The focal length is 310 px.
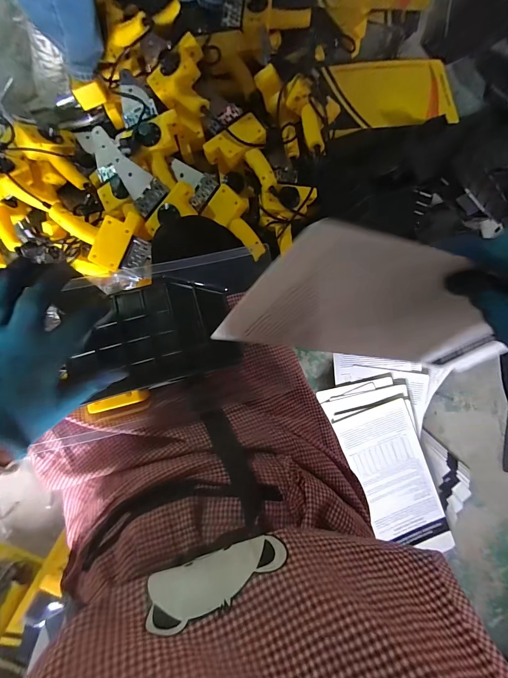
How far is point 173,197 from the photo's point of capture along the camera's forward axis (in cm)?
61.9

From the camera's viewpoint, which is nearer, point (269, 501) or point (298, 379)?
point (269, 501)

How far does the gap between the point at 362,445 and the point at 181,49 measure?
942mm

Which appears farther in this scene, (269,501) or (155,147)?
(155,147)

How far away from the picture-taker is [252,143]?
0.657 metres

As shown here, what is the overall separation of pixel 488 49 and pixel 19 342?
4.022 ft

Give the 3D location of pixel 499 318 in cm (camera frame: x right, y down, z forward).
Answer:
(18.7, -1.5, 23.4)

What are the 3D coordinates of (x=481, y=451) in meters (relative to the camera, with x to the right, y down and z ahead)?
(0.579, 0.288, 0.785)

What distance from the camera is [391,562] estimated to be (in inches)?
8.57

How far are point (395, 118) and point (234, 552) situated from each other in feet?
3.058

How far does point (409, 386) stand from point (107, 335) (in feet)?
2.198

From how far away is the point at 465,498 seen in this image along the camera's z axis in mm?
764

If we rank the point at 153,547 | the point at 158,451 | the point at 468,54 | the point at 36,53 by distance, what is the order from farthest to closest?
the point at 468,54
the point at 36,53
the point at 158,451
the point at 153,547

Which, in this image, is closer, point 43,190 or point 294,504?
point 294,504

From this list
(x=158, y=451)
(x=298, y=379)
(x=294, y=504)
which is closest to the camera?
(x=294, y=504)

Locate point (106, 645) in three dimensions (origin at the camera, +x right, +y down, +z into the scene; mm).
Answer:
(-83, 174, 175)

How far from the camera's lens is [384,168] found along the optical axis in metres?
0.741

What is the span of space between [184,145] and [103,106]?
22.7 cm

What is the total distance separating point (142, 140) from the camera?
25.36 inches

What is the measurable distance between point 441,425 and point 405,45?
1.000 metres

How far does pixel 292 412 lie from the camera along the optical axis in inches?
15.89

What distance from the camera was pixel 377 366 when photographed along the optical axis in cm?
73.8

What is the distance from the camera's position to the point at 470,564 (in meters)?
0.762
